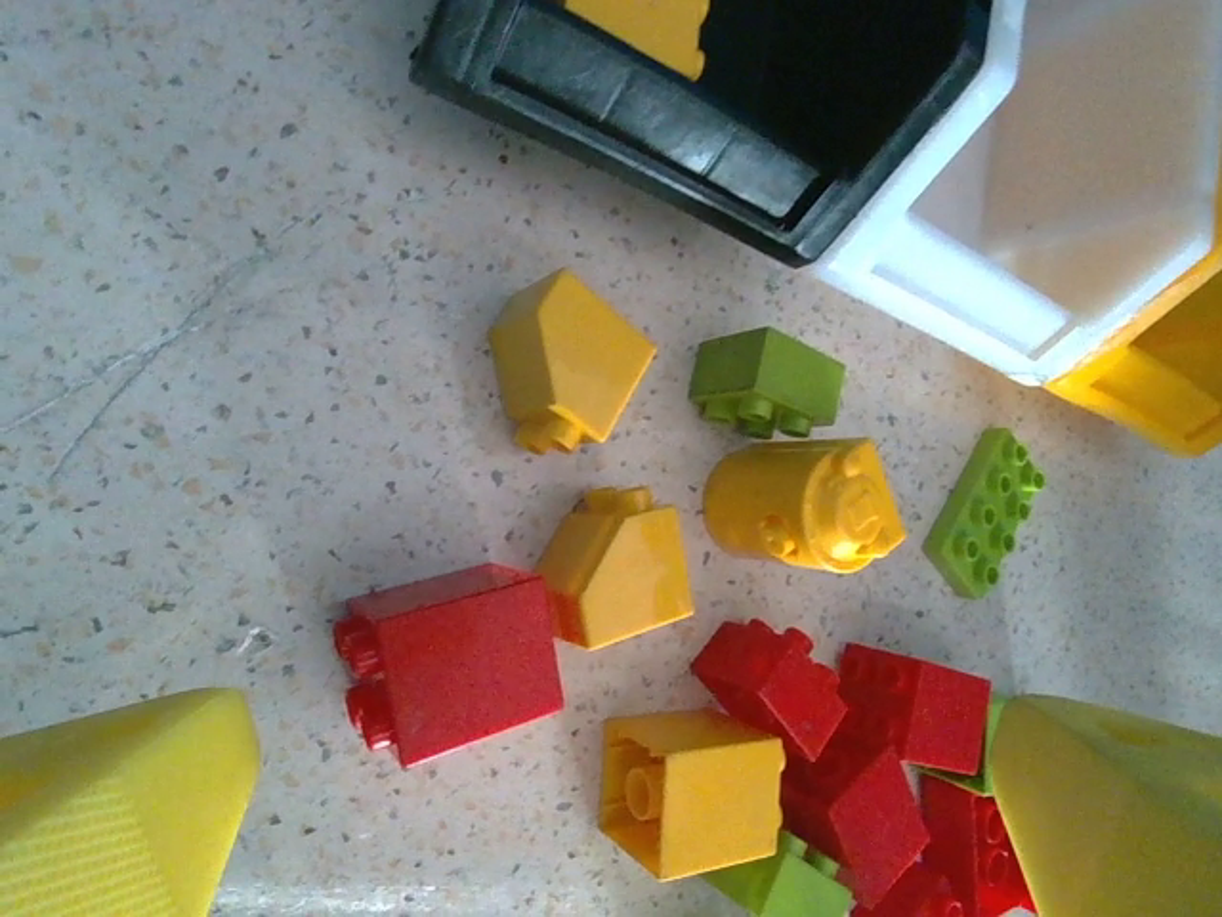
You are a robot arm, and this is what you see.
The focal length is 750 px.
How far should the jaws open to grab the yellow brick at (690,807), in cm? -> about 4.9cm
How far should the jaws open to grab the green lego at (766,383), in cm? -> about 4.3cm
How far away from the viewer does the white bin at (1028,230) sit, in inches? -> about 11.2in
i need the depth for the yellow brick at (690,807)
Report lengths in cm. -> about 18.8cm
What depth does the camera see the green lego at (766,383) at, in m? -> about 0.204m
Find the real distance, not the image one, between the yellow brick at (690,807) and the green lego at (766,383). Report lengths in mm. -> about 113mm
